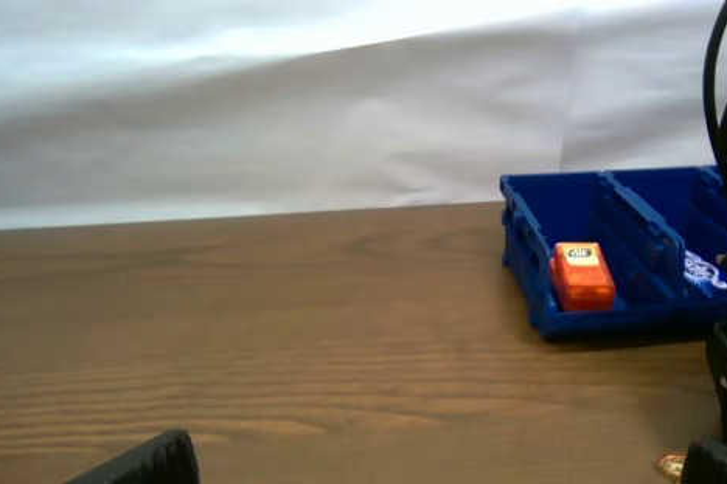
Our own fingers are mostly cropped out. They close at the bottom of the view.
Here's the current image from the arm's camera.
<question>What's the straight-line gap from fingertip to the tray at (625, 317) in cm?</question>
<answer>Approx. 31.2 centimetres.</answer>
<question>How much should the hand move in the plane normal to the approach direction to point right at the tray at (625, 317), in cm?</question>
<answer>12.9 centimetres right, 11.7 centimetres down.</answer>
